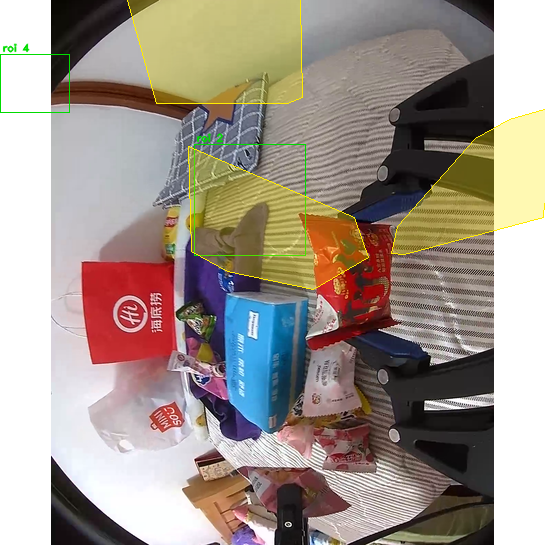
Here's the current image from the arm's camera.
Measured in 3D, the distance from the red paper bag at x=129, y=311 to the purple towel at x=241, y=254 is 12.5 inches.
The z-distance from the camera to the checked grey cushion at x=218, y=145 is 13.5 inches.
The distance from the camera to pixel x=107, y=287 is 13.2 inches.
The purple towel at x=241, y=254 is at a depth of 10.4 inches.
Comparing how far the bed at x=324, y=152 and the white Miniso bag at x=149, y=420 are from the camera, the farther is the white Miniso bag.
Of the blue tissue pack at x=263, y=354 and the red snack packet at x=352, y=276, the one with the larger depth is the blue tissue pack.
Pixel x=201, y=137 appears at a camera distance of 15.4 inches.
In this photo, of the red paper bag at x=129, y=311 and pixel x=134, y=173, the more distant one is pixel x=134, y=173.
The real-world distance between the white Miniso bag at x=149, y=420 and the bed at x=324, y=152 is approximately 25.0 inches.
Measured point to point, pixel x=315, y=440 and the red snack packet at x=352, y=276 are 9.3 inches apart.
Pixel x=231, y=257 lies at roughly 12.3 inches from the camera.
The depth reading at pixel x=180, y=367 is 11.4 inches.
